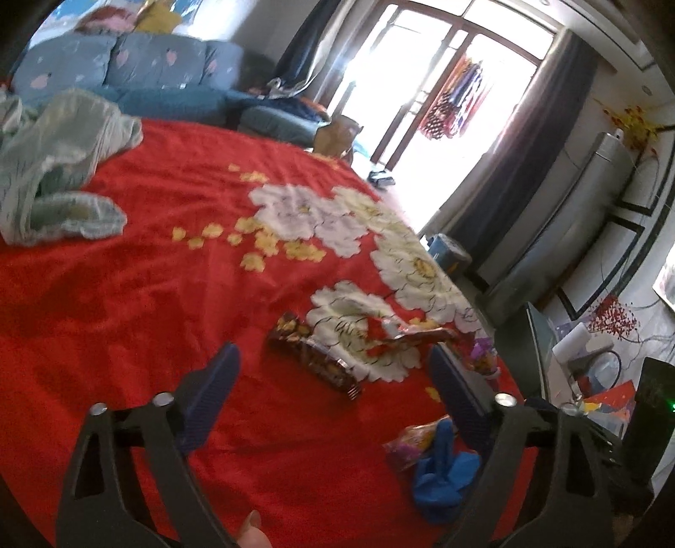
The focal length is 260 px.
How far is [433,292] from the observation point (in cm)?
32.7

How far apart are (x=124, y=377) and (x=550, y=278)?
215.8cm

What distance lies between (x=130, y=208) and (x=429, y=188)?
9.116 ft

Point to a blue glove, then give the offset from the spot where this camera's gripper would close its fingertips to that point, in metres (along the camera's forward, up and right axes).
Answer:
(443, 472), offset (-0.006, -0.097, 0.072)

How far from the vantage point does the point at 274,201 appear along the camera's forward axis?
12.72 inches

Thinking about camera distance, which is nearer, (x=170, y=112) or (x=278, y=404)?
(x=278, y=404)

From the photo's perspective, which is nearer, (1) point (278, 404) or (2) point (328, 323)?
(1) point (278, 404)

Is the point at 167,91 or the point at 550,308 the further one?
the point at 550,308

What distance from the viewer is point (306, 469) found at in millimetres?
118

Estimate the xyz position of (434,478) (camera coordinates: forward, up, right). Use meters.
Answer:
(0.119, -0.130, 0.063)

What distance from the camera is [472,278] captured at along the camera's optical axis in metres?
2.042

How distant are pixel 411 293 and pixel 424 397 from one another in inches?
5.50

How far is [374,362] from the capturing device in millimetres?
204

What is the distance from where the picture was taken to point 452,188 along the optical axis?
1.898 metres

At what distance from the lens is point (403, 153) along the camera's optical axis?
231.0cm

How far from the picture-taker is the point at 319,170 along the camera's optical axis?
1.645 feet

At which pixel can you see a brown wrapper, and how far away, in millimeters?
[312, 358], 173 millimeters

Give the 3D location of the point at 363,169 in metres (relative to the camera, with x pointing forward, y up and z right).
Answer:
(1.355, 0.596, 0.149)

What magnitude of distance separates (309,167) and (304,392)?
17.43 inches
